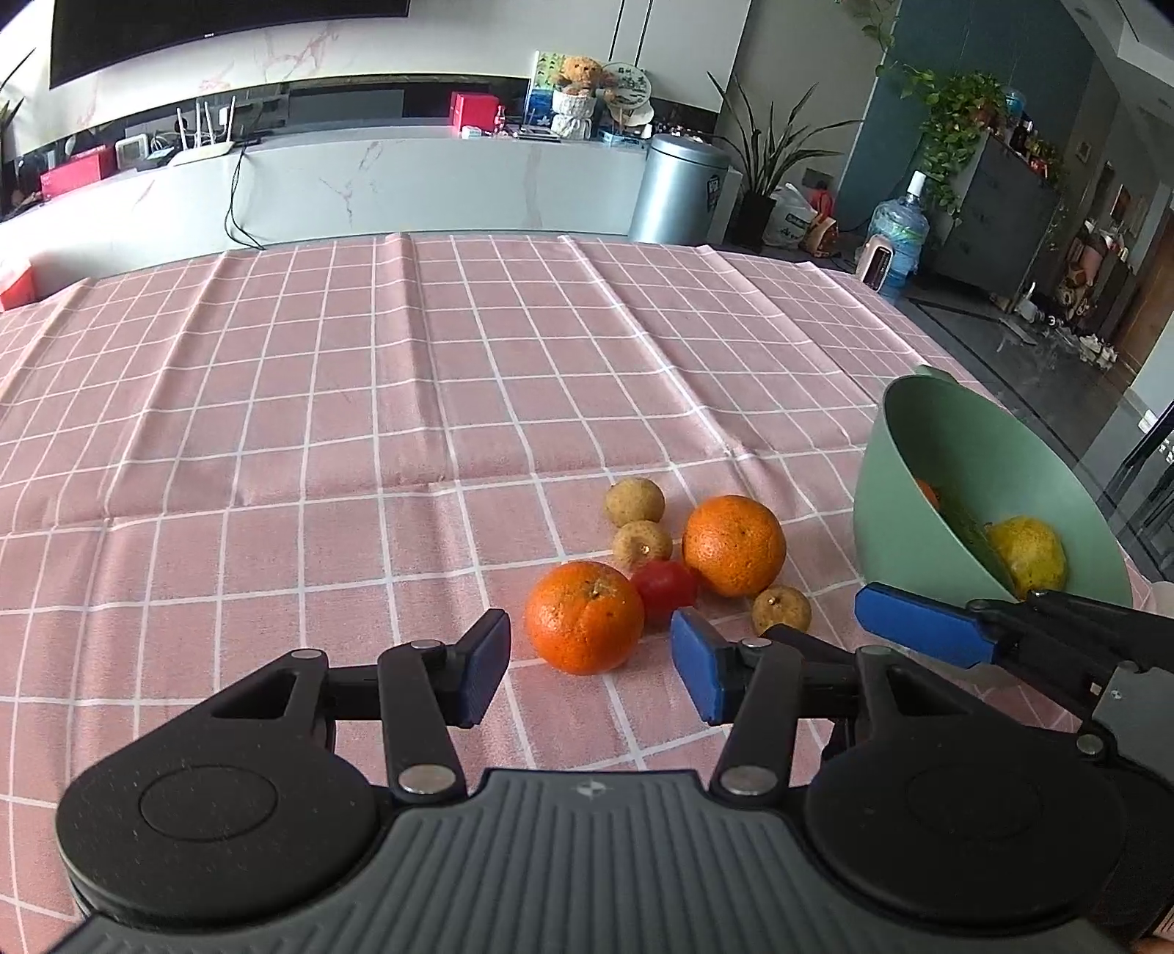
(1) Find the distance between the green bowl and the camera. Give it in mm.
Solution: about 307 millimeters
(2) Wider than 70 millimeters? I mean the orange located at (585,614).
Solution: no
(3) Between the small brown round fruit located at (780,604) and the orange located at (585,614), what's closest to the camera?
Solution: the orange
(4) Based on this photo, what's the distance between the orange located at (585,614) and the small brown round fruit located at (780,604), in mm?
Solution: about 91 millimeters
